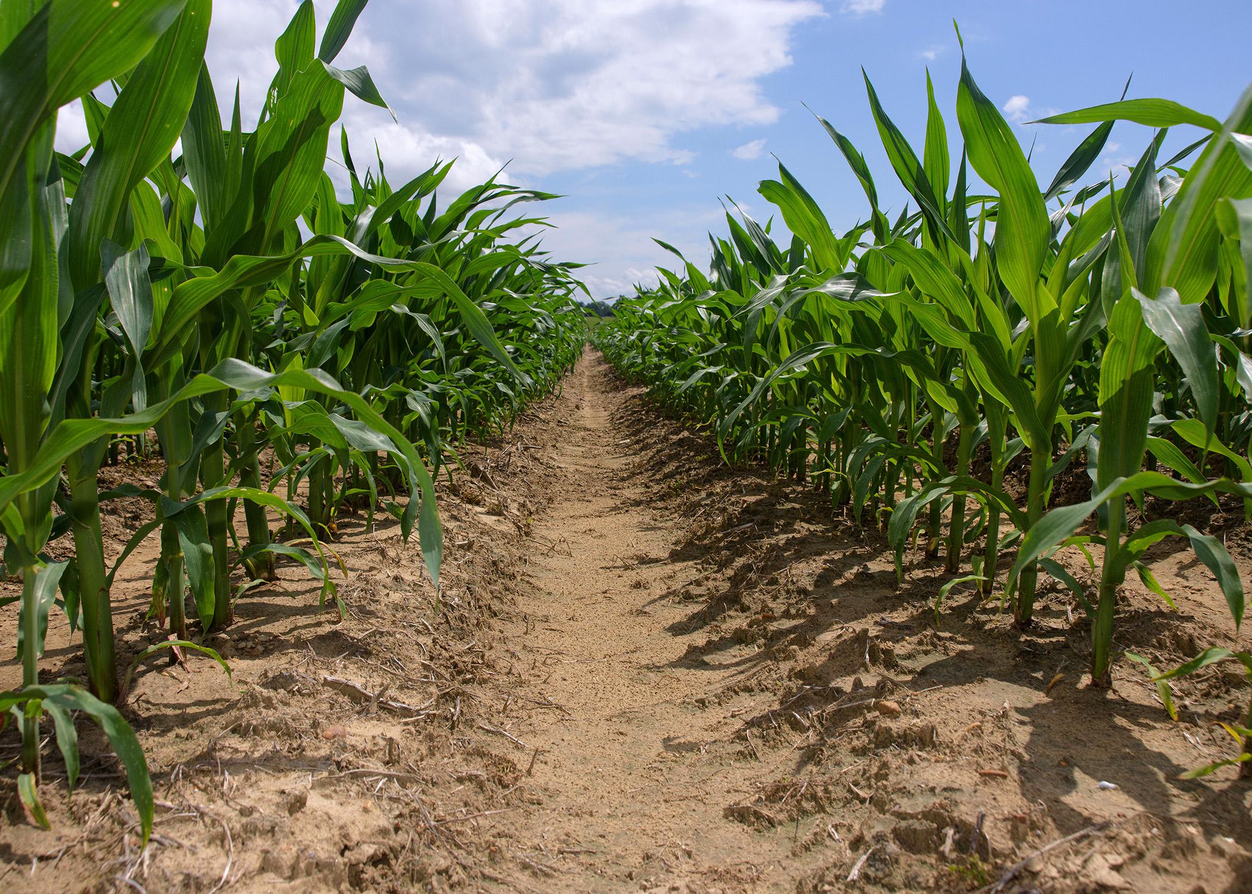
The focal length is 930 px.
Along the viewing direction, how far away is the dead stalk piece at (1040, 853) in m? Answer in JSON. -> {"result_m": 0.867}
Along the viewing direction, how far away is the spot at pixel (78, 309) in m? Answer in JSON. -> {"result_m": 0.934}
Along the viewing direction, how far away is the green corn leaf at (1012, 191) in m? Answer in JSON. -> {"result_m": 1.212}
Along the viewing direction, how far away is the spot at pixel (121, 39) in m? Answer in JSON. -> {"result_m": 0.767}
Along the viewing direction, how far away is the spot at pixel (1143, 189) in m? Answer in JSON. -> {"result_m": 1.139}
